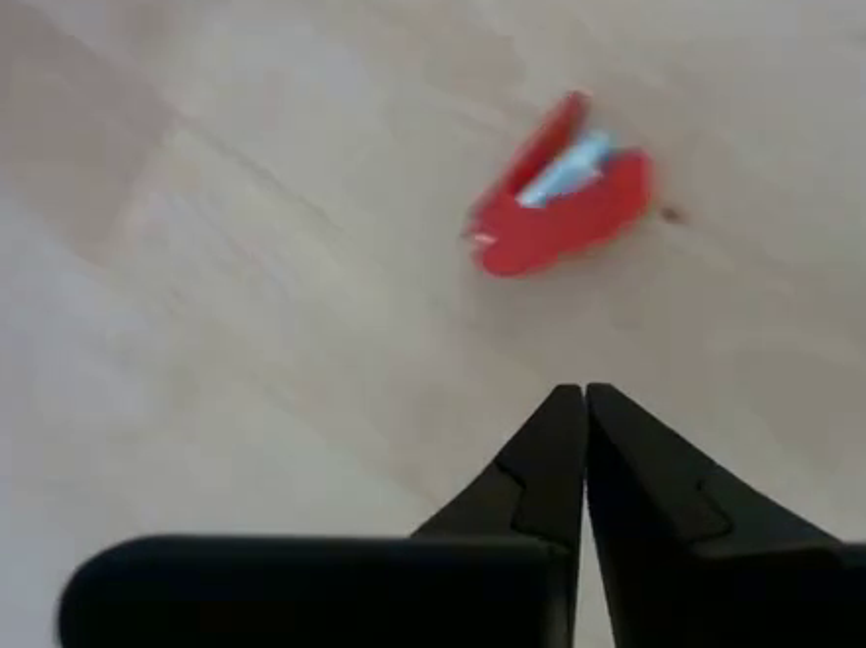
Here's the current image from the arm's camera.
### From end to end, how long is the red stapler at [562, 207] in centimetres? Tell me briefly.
Somewhere around 3.7 cm.

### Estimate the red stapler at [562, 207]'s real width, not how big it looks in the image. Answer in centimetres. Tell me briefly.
The red stapler at [562, 207]: about 2.5 cm.

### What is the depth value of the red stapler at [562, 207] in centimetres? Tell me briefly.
13.1 cm or so.

